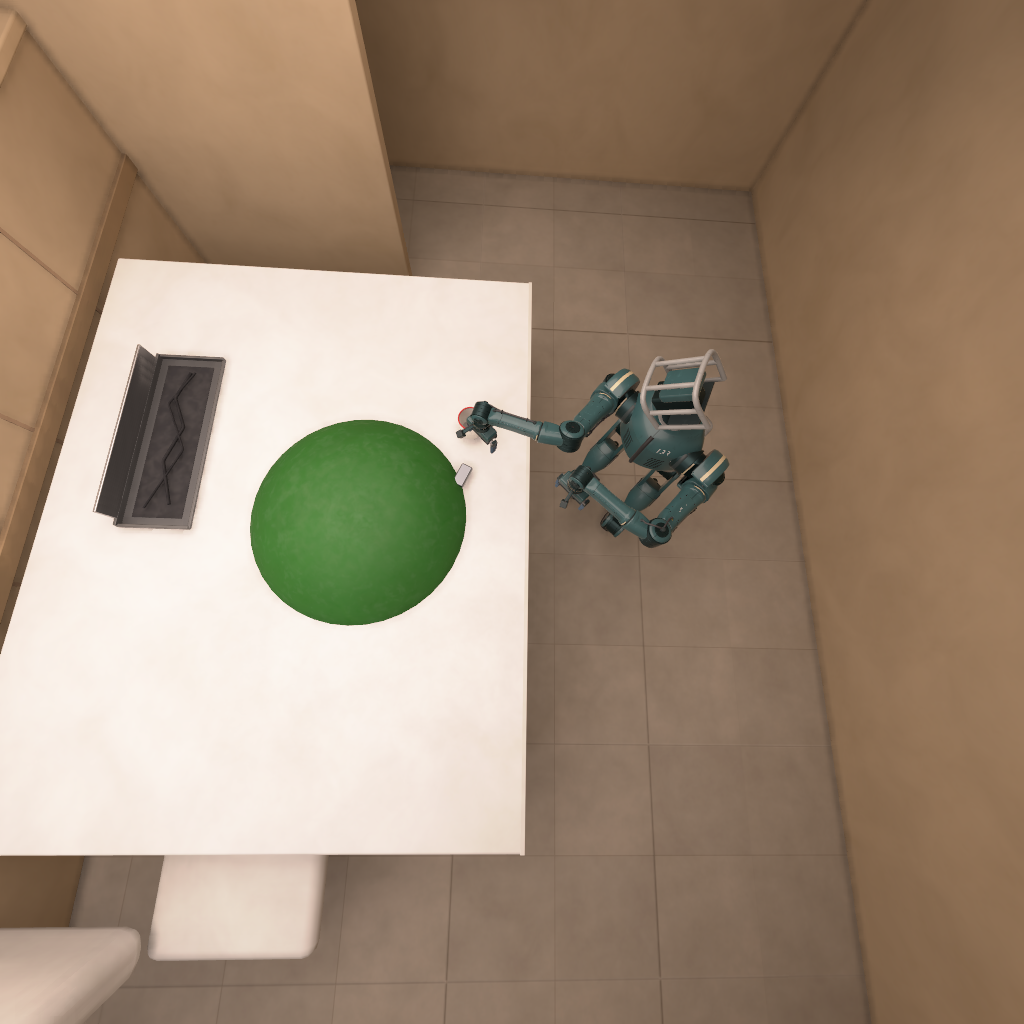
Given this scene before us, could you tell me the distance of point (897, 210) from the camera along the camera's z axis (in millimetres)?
2118

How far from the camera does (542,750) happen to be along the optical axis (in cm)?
231.7

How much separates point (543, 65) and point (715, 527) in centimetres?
292.2

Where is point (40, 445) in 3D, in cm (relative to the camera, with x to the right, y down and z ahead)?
(-189.5, -26.7, 179.6)

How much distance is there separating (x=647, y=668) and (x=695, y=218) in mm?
3173

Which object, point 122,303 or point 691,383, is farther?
point 122,303

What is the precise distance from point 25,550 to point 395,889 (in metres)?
2.174

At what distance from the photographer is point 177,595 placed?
5.537 ft

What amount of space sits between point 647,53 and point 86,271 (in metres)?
3.155

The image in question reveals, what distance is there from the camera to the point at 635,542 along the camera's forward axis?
2626mm

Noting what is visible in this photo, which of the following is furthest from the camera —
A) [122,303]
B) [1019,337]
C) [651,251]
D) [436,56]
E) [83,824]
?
[651,251]

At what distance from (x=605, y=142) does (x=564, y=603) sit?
122.16 inches

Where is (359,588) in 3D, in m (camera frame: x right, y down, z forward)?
(-0.546, 0.274, 1.600)

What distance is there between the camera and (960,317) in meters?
1.813

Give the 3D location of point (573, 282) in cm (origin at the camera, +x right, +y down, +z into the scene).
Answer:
(42.2, -157.5, 306.6)

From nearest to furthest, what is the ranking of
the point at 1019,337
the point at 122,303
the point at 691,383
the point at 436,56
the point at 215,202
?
the point at 691,383
the point at 1019,337
the point at 122,303
the point at 215,202
the point at 436,56

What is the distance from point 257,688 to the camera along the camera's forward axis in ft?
5.323

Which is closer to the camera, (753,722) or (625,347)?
(753,722)

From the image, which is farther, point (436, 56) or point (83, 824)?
point (436, 56)

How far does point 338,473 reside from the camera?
1.607 m

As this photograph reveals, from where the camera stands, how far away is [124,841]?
4.866 ft

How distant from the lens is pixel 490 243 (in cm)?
310.9

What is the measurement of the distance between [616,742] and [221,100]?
11.520ft
